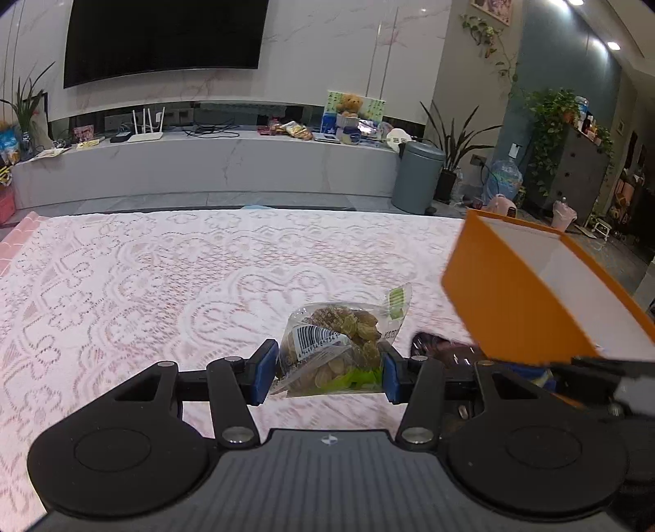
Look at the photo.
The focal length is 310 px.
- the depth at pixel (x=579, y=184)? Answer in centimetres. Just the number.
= 226.4
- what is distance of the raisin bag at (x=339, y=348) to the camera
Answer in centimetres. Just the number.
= 12.8
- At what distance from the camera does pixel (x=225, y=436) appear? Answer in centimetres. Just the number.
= 6.0
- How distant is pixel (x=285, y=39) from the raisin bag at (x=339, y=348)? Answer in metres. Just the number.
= 1.883
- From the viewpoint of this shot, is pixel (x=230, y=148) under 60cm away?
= no
